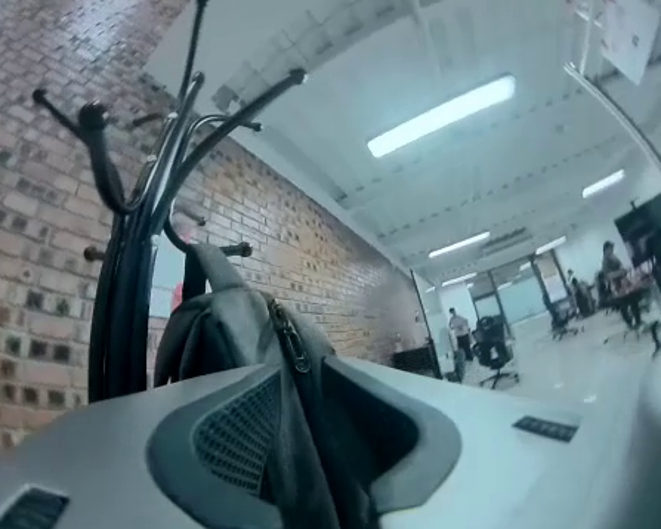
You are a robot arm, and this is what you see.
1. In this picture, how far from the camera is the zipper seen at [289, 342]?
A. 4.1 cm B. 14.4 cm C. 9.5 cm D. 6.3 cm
B
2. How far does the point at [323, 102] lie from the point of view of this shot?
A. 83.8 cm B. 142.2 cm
B
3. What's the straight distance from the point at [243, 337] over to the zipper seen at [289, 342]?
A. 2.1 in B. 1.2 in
B
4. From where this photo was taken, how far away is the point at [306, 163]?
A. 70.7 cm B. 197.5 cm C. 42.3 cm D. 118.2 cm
B
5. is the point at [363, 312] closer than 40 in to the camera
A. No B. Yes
A
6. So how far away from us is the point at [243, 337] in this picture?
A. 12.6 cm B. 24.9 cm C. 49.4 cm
A
